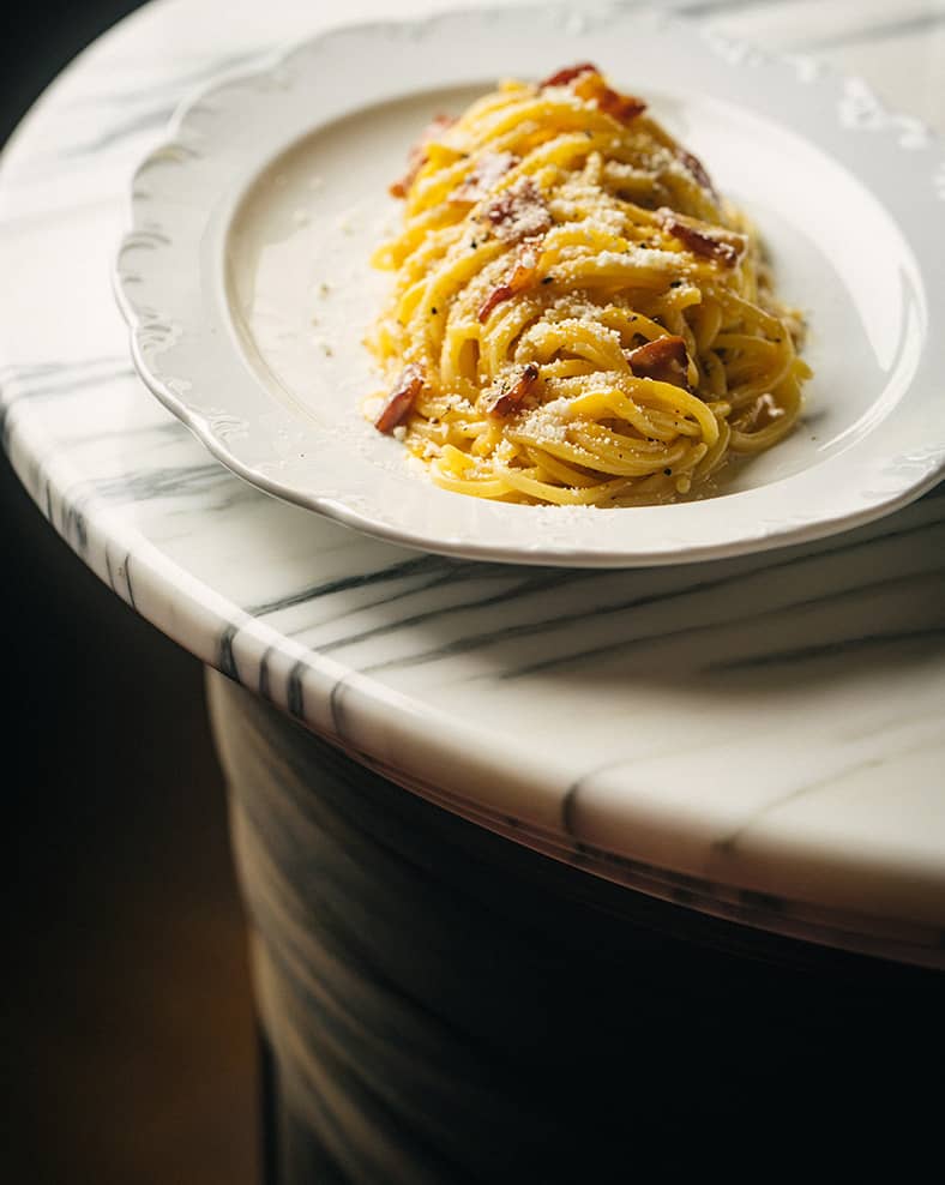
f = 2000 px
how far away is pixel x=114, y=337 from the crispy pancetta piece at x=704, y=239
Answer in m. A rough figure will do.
roughly 0.19 m
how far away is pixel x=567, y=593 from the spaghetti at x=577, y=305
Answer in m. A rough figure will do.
roughly 0.11 m
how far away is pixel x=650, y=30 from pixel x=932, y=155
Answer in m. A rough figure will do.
roughly 0.14 m
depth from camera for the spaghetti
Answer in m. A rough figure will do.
roughly 0.60 m
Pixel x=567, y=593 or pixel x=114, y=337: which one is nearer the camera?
pixel x=567, y=593
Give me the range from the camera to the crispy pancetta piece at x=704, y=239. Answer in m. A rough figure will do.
roughly 0.62 m
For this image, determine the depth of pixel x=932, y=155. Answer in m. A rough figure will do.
roughly 0.67 m
